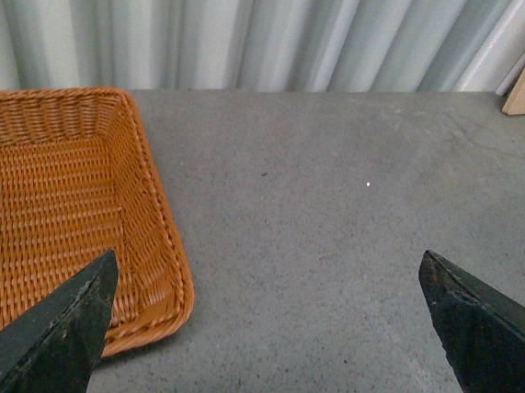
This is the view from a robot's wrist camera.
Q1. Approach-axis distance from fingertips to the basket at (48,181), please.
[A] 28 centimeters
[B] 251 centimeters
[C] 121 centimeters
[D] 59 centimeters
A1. [A] 28 centimeters

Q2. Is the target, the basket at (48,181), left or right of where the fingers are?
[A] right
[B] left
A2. [B] left

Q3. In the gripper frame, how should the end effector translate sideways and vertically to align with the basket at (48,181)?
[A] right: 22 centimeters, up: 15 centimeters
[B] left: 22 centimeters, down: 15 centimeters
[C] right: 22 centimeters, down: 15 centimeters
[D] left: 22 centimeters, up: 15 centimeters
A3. [B] left: 22 centimeters, down: 15 centimeters

